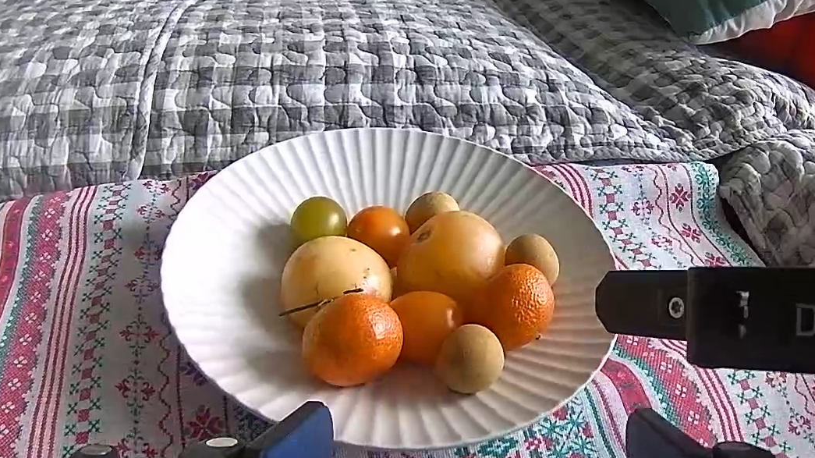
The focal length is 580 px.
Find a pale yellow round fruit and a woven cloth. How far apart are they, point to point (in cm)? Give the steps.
Pale yellow round fruit: pixel (334, 273), depth ≈ 23.5 cm
Woven cloth: pixel (30, 309), depth ≈ 23.1 cm
Gap across the image ≈ 17.0 cm
Depth gap = 23.5 − 23.1 = 0.4 cm
Total distance = √(gap across the image² + depth gap²) = √(17.0² + 0.4²) = 17.0 cm
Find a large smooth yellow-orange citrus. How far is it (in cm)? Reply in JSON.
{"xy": [450, 254], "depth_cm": 25.5}
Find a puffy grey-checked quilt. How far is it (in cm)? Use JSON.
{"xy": [262, 58], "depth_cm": 35.0}
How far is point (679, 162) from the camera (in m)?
0.397
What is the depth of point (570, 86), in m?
0.413
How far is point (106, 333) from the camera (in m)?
0.228
